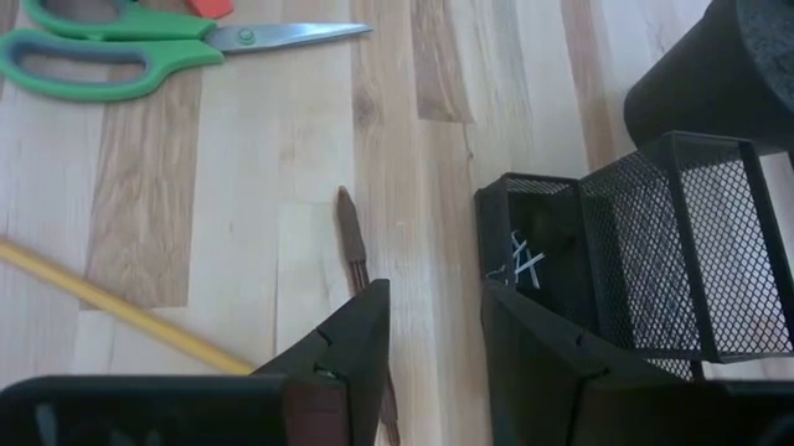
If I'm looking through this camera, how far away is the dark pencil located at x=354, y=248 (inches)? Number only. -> 9.0
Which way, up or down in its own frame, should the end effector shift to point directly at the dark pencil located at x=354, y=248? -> down
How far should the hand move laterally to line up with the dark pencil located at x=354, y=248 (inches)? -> left by 1.4
